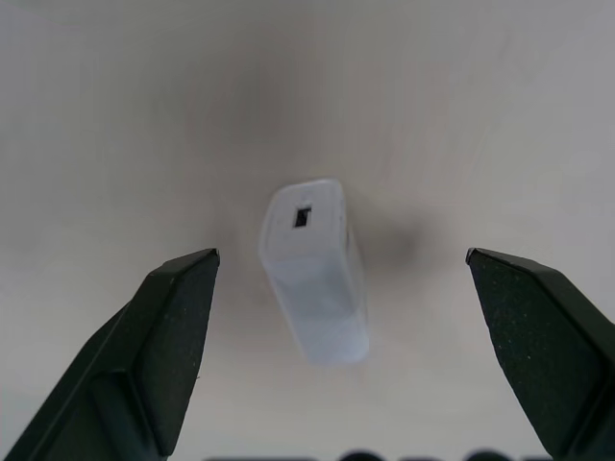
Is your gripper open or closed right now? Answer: Open
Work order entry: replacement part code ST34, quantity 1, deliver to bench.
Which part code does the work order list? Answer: ST34
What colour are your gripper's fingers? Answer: Your gripper's fingers are black.
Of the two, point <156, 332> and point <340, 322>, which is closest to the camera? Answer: Point <156, 332>
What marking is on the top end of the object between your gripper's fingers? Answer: A small dark rectangle
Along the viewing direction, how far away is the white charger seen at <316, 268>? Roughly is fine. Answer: About 9 centimetres
